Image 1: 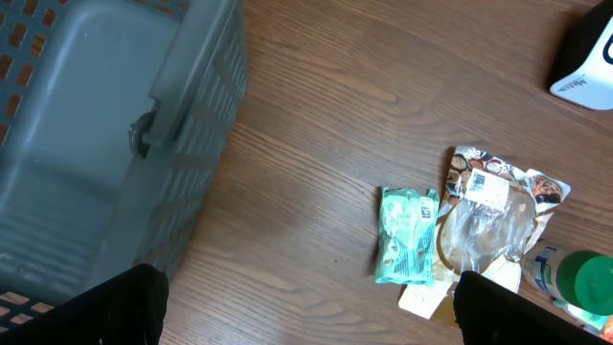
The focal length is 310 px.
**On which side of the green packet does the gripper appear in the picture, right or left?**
left

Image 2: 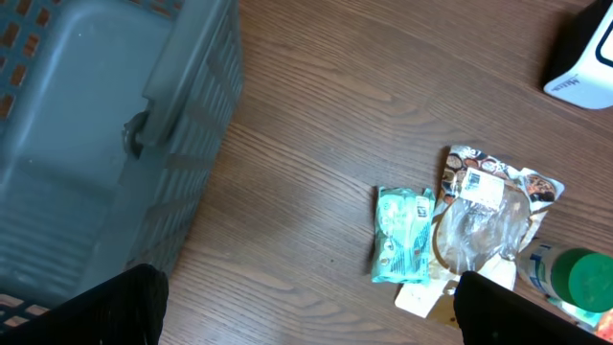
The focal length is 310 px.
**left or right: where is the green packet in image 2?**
right

